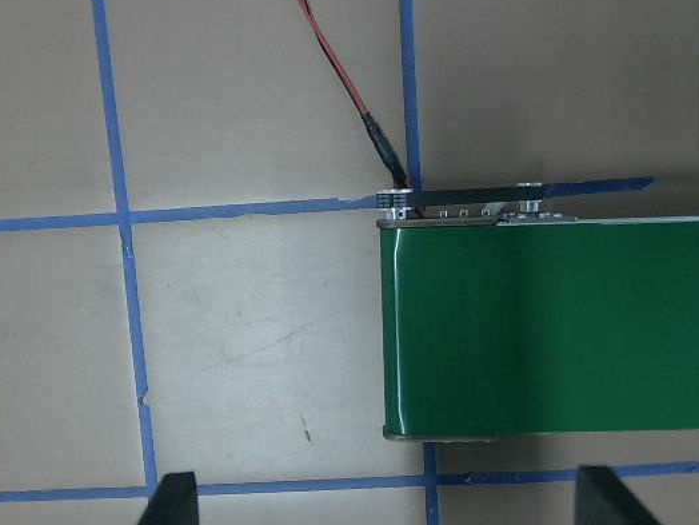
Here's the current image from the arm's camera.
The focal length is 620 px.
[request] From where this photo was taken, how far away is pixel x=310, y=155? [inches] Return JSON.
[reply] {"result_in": 19.4}
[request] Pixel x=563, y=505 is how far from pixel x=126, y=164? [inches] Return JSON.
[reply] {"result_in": 18.2}
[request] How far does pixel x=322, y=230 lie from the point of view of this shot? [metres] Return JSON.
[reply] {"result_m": 0.501}
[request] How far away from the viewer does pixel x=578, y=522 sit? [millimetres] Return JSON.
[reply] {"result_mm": 145}
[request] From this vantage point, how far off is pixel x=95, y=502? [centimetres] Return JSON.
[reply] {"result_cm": 53.7}
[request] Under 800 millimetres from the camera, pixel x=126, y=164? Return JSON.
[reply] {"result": true}
